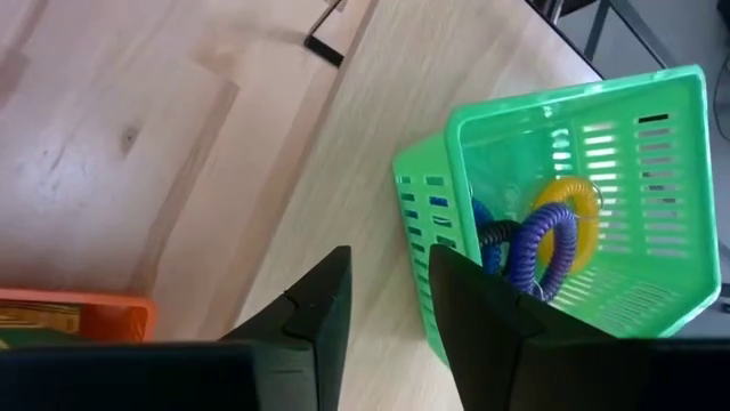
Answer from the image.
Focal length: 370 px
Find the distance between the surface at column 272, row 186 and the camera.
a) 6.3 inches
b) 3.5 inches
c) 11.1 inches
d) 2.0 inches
c
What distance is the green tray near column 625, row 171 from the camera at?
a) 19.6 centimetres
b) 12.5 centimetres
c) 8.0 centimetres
a
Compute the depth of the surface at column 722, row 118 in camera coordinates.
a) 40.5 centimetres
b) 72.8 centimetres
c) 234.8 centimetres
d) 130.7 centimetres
c
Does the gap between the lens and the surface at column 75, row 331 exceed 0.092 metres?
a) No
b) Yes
b
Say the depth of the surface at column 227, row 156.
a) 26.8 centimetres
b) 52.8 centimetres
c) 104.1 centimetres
a
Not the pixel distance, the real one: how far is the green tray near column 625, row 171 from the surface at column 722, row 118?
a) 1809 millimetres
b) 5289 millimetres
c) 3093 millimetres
c
